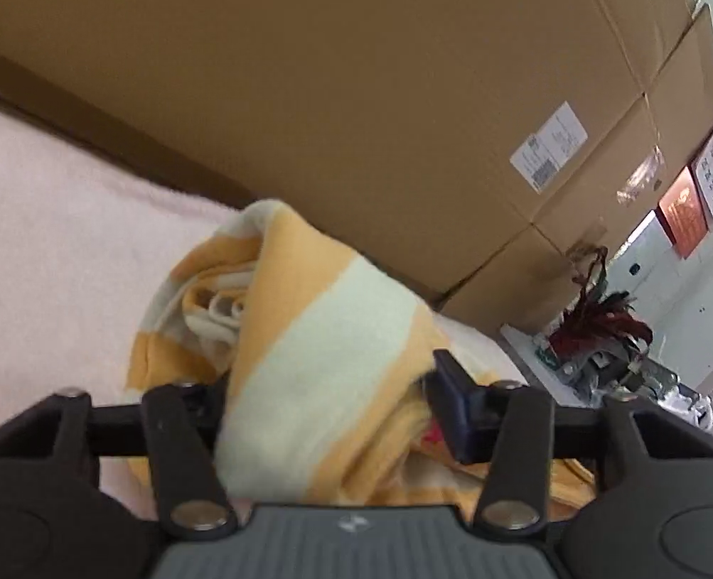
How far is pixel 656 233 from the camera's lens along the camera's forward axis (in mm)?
918

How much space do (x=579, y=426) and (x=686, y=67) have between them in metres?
0.683

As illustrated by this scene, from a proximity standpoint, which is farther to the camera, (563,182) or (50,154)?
(563,182)

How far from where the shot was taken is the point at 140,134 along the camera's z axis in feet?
1.195

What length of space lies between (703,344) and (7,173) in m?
1.357

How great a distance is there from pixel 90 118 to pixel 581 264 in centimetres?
69.1

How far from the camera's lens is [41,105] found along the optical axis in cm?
31.5

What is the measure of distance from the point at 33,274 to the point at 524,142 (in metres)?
0.462

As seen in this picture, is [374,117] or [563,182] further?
[563,182]

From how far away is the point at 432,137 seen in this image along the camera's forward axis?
46.4 cm

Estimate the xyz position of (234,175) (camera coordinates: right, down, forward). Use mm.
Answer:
(-101, -92, 423)

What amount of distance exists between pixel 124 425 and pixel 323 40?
340 millimetres

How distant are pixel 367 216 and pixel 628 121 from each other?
35.2 cm

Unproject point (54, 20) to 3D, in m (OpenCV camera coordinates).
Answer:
(-0.201, -0.171, 0.276)

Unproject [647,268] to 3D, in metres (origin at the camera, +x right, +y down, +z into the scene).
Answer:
(0.597, -0.030, 0.978)

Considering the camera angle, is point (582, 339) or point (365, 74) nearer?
point (365, 74)

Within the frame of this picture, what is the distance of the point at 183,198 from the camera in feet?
1.126

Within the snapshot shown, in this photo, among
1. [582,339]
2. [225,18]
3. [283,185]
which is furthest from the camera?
[582,339]

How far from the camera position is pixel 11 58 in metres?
0.281

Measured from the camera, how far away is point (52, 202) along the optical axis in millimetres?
257

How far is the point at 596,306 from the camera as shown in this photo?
29.27 inches

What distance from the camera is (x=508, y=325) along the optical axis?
2.581ft

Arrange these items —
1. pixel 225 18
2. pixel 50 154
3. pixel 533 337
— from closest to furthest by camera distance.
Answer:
pixel 50 154
pixel 225 18
pixel 533 337
